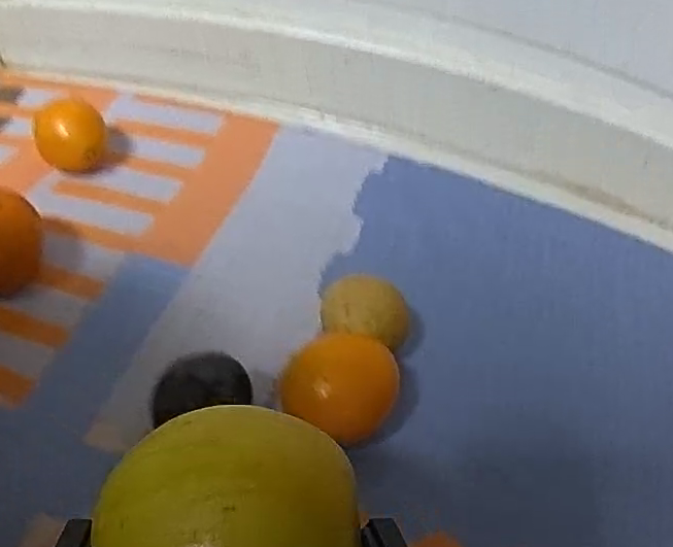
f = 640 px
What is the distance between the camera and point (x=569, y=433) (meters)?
~0.195 meters
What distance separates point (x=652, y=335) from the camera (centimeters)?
~23.5 centimeters
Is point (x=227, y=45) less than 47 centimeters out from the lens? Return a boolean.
True
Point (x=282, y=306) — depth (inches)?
~8.5 inches
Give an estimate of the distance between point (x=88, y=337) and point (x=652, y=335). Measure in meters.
~0.213 meters
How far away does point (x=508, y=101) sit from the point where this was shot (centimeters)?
~28.6 centimeters
